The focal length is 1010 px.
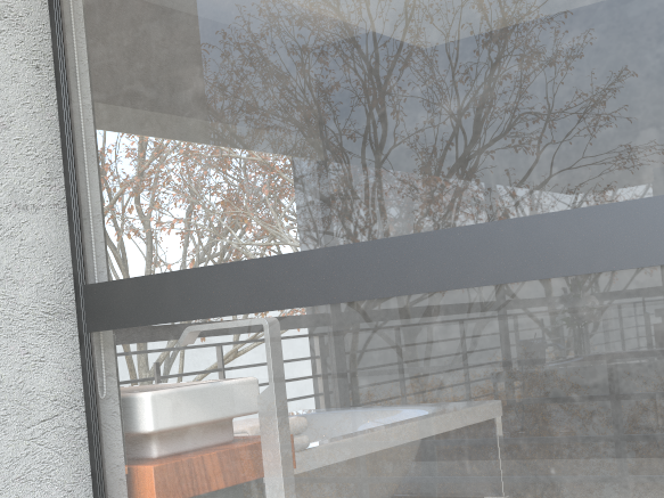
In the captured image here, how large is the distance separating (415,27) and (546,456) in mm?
2807

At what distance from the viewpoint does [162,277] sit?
6.25 feet

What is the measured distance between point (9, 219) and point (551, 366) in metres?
1.10

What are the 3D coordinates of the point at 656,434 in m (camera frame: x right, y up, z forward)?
(0.53, -0.30, 1.61)

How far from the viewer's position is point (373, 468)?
3.92ft

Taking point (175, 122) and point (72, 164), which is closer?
point (72, 164)

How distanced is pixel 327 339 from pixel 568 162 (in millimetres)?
2198

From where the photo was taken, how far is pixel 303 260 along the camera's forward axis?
170 cm

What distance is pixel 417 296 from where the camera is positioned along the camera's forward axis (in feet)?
5.76

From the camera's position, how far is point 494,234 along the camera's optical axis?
1.49 metres

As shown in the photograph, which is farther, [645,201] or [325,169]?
[325,169]

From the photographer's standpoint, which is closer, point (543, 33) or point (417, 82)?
point (417, 82)

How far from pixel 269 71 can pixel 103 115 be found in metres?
0.62

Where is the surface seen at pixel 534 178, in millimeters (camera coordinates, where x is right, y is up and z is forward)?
(507, 177, 2502)

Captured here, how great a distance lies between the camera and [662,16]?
3.65 metres

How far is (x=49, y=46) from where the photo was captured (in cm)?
208

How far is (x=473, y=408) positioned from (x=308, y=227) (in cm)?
503

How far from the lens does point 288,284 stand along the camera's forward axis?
172cm

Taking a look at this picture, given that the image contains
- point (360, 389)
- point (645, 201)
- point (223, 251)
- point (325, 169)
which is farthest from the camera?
point (223, 251)

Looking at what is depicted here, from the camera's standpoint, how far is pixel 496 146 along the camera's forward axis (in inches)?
109

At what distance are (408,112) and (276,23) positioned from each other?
3.26 feet

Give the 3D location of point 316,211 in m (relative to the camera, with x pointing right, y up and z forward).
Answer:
(-0.09, 0.22, 6.08)

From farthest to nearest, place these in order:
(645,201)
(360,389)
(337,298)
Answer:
(337,298), (360,389), (645,201)
